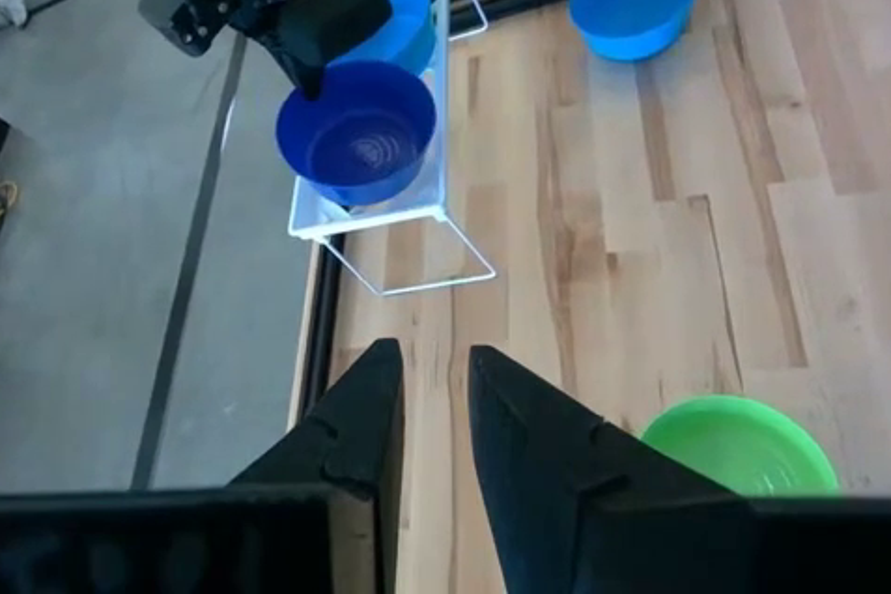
Question: The gripper tips — how far from the white rack near (318, 219)? I need it in centimeters. Tell me briefly.
Answer: Looks like 39.2 centimetres.

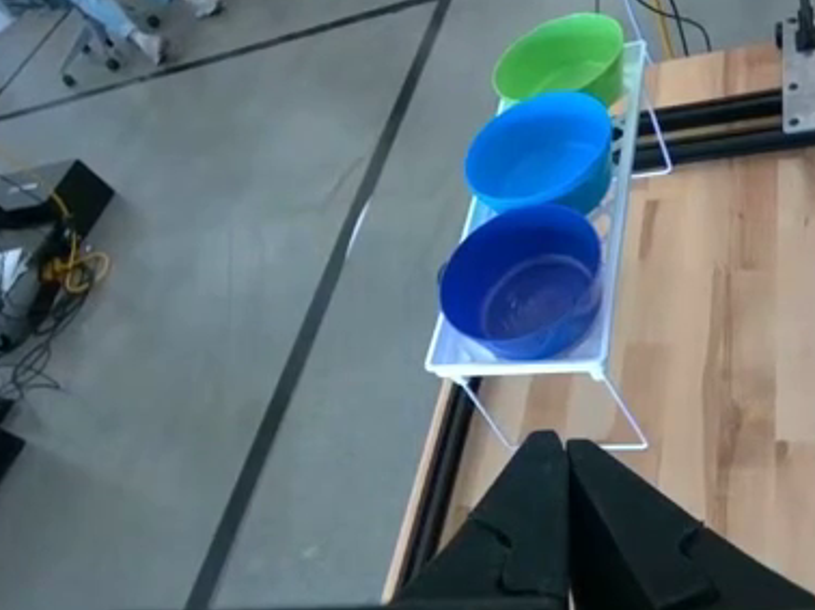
Question: The gripper tips — how far from the white rack near (462, 361)? I need it in centimeters. Tell me briefly.
Answer: Looks like 39.3 centimetres.

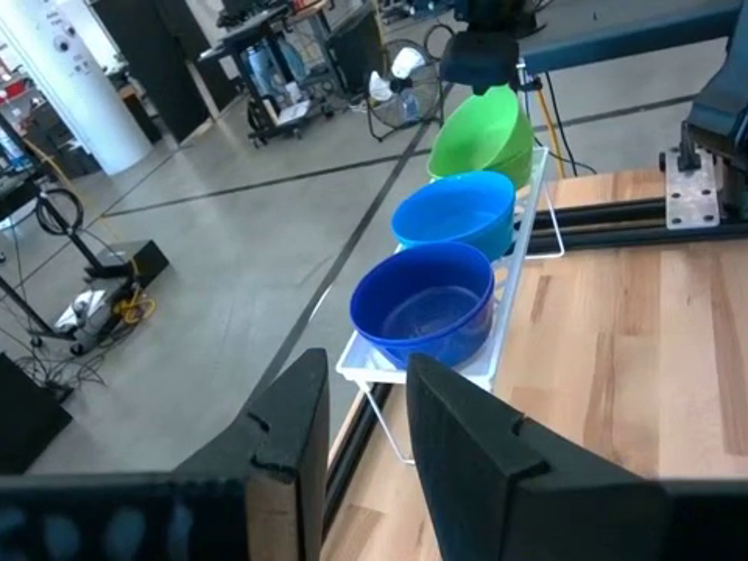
Question: The gripper tips — how far from the blue bowl near (419, 309)? I need it in centimeters. Tell me briefly.
Answer: Looks like 34.8 centimetres.

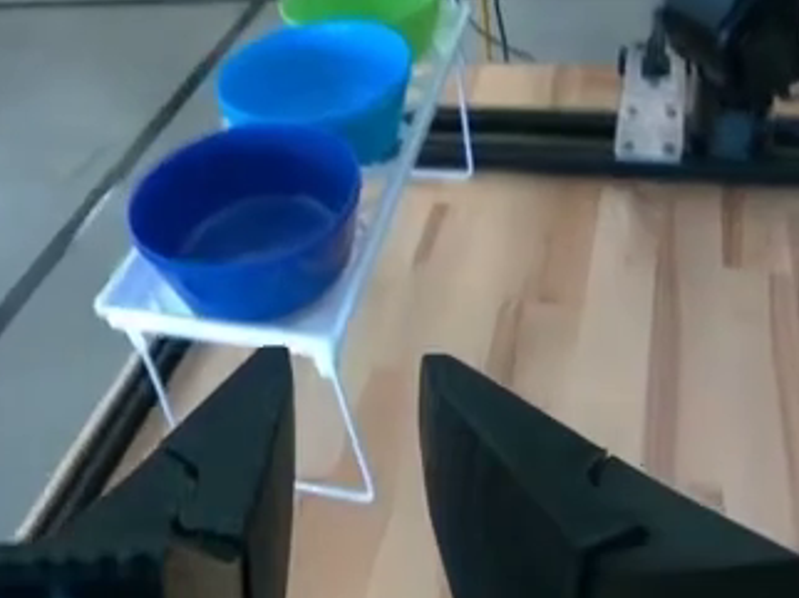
Question: The gripper tips — how far from the blue bowl near (246, 199)? I need it in centimeters. Tell me briefly.
Answer: Looks like 35.2 centimetres.

